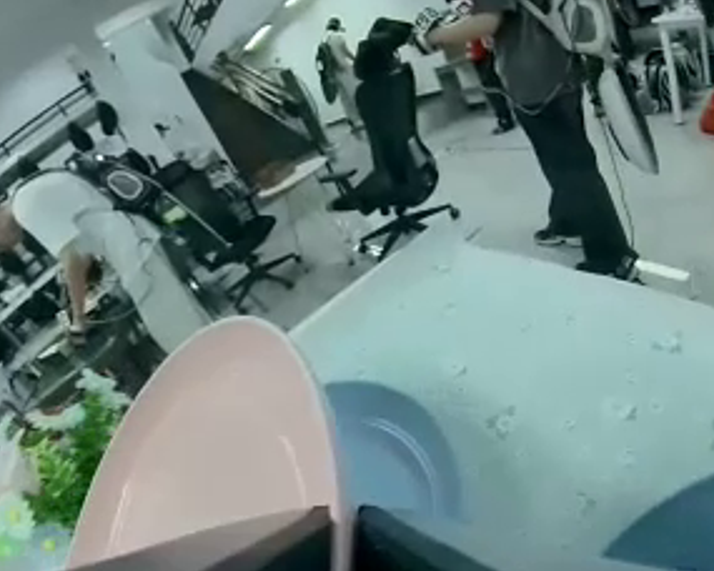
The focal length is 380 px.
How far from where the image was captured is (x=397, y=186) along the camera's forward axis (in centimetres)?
200.0

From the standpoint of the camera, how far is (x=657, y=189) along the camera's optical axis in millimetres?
1751

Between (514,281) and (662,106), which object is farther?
(662,106)

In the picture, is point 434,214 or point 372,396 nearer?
point 372,396

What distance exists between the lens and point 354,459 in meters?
0.296

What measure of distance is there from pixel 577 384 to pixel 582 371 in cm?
1.4

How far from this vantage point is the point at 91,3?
2.414m

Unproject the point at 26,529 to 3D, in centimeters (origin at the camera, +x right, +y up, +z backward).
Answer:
(-23.9, -17.2, -18.4)

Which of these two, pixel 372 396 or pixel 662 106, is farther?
pixel 662 106

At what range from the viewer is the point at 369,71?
164.7cm

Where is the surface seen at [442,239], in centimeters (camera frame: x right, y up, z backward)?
(11.9, 6.6, -52.6)

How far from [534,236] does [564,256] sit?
0.260 metres

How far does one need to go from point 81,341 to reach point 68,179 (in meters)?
0.747

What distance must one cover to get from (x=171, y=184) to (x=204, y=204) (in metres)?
0.288

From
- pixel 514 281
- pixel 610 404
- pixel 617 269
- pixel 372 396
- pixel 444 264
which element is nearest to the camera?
pixel 610 404

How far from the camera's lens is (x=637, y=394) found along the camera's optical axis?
0.243 metres

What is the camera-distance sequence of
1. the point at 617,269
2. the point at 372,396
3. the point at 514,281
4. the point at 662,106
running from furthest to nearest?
1. the point at 662,106
2. the point at 617,269
3. the point at 514,281
4. the point at 372,396

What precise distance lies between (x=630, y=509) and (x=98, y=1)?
414.8 cm

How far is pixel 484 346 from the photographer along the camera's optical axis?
0.354 meters

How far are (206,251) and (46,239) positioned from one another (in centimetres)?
128.2

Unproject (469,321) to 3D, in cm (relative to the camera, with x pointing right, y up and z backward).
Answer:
(12.0, -3.8, -39.3)

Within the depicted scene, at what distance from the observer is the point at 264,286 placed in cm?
289.1

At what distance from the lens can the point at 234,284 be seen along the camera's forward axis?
296.0cm
